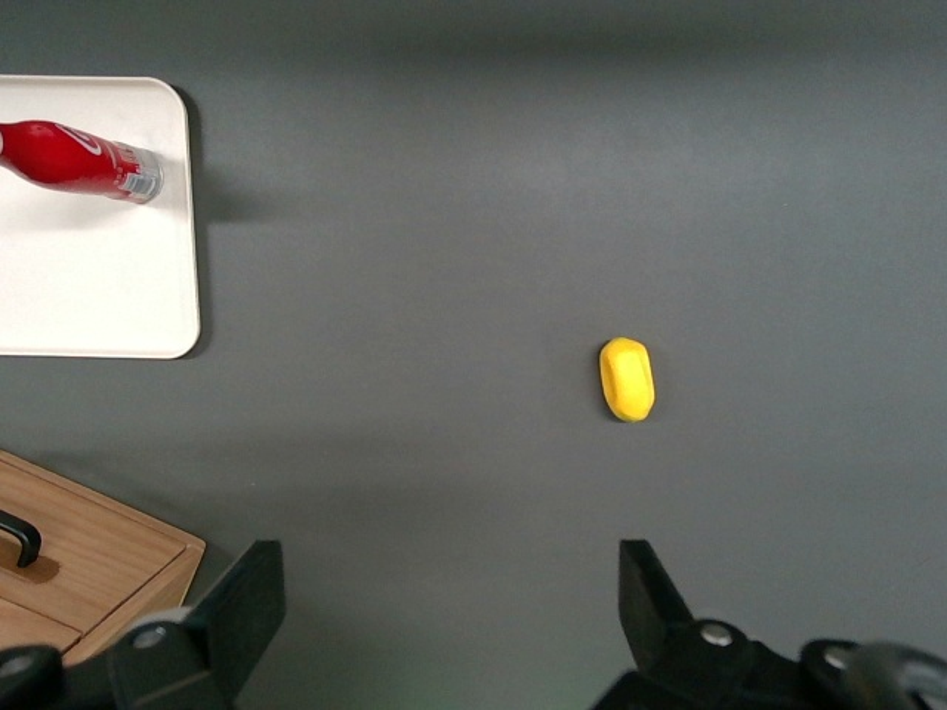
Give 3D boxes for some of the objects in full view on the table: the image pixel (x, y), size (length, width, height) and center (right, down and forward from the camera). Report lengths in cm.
1. yellow block: [628, 386]; [7.9, 4.3, 4.8]; [14.6, 2.2, 54.9] cm

